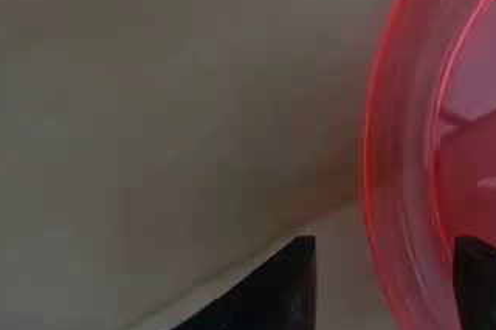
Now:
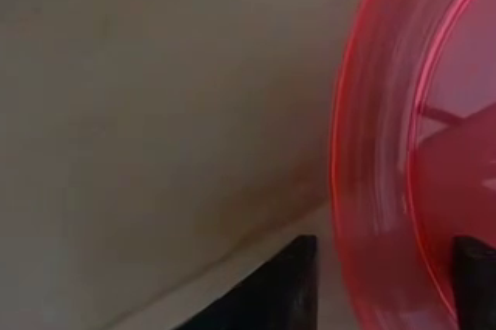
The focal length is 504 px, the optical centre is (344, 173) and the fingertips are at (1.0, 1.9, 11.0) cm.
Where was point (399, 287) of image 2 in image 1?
[425, 276]
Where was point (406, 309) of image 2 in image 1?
[427, 297]
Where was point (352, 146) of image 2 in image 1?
[381, 145]
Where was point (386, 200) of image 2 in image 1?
[411, 197]
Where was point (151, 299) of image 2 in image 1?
[188, 289]
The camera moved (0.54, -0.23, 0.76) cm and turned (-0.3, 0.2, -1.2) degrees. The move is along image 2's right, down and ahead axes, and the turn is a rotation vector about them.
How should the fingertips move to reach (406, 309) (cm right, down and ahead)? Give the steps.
In image 1: (427, 297)
Lens distortion: small
Without the rotation = (427, 297) rotated by (0.3, -0.2, 1.2) degrees = (423, 296)
Parallax in x = 423 - 406 = 17 px
Pixels from centre = 423 - 344 = 79 px
Depth = (focal length × move right - pixels from centre × move ahead) / parallax = (504 × 0.54 - 79 × 0.76) / 17 = (272.16 - 60.04) / 17 = 212.12 / 17 = 12.5 cm
Right of the camera = (x - centre x) × depth / focal length = (406 - 344) × 12.5 / 504 = 1.5 cm
Down from the camera = (y - centre y) × depth / focal length = (309 - 173) × 12.5 / 504 = 3.4 cm
From the fingertips = (right, down, depth) - fingertips = (1.5, 3.4, 12.5) - (1.0, 1.9, 11.0) = (0.5, 1.5, 1.5) cm
Would the fingertips close on that exact spot? no
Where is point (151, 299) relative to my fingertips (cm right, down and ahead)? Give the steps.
In image 1: (188, 289)
Lens distortion: small
Without the rotation = (188, 289) rotated by (0.3, -0.2, 1.2) degrees = (184, 283)
Parallax in x = 184 - 151 = 33 px
Pixels from centre = 184 - 344 = -160 px
Depth = (focal length × move right - pixels from centre × move ahead) / parallax = (504 × 0.54 - (-160) × 0.76) / 33 = (272.16 - (-121.6)) / 33 = 393.76 / 33 = 11.9 cm
Right of the camera = (x - centre x) × depth / focal length = (151 - 344) × 11.9 / 504 = -4.6 cm
Down from the camera = (y - centre y) × depth / focal length = (299 - 173) × 11.9 / 504 = 3.0 cm
From the fingertips = (right, down, depth) - fingertips = (-4.6, 3.0, 11.9) - (1.0, 1.9, 11.0) = (-5.6, 1.1, 0.9) cm
Would the fingertips close on that exact spot? no
